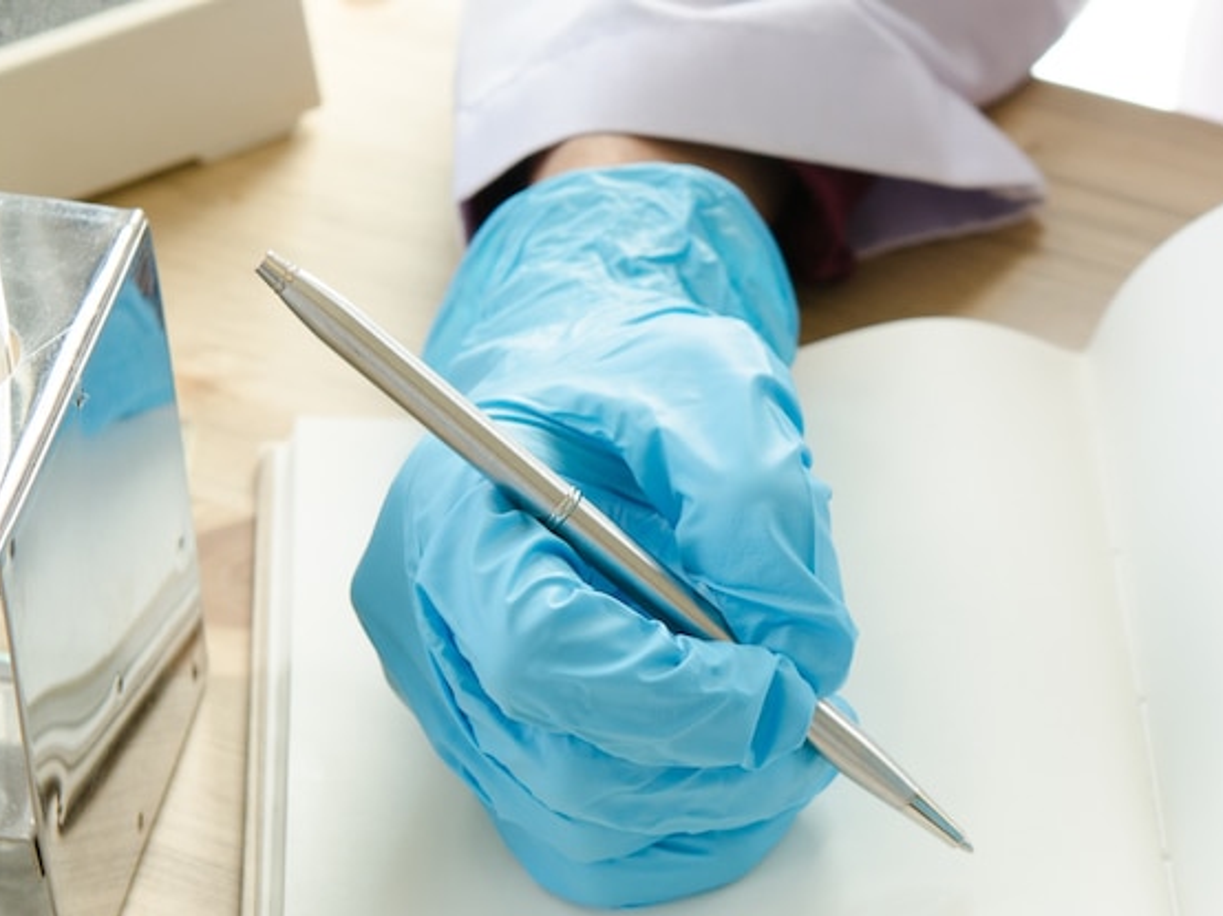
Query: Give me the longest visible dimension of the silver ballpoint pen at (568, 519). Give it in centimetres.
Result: 13.1 cm
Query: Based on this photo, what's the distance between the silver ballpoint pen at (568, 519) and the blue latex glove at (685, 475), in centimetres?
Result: 2.0 cm
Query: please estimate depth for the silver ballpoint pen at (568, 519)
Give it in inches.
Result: 17.0 in
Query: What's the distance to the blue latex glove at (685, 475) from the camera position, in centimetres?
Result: 44.1 cm
